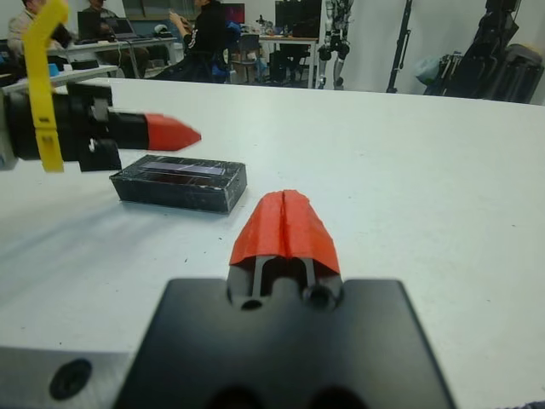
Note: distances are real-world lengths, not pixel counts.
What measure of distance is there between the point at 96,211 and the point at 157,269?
10.5 cm

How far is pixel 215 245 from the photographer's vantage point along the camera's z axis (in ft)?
0.646

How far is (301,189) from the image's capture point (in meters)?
0.265

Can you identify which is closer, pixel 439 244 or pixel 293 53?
pixel 439 244

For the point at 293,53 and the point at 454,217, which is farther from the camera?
the point at 293,53

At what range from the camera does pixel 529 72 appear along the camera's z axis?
2.009m

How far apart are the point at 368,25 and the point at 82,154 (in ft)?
11.464

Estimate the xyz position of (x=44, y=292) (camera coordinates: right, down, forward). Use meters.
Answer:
(-0.153, 0.047, 0.161)

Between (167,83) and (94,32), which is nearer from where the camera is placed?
(167,83)

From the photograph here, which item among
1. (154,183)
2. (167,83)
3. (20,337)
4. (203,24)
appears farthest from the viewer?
(203,24)

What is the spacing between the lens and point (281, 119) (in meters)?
0.446

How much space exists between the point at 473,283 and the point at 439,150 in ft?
0.783

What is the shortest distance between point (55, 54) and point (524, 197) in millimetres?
2774

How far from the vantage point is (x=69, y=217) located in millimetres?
223

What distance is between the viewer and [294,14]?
9.552ft

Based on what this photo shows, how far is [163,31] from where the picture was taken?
2837 mm

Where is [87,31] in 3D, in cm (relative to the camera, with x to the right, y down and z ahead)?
(-170.1, -165.9, 216.9)

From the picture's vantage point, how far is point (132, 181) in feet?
0.753

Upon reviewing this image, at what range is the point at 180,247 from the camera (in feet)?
0.642

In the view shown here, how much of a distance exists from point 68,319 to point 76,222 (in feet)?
0.341

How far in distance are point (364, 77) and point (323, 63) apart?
2.395 ft

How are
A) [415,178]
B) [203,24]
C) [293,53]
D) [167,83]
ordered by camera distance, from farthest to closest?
[293,53] → [203,24] → [167,83] → [415,178]

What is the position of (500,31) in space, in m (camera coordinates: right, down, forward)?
(1.161, -0.998, 1.290)
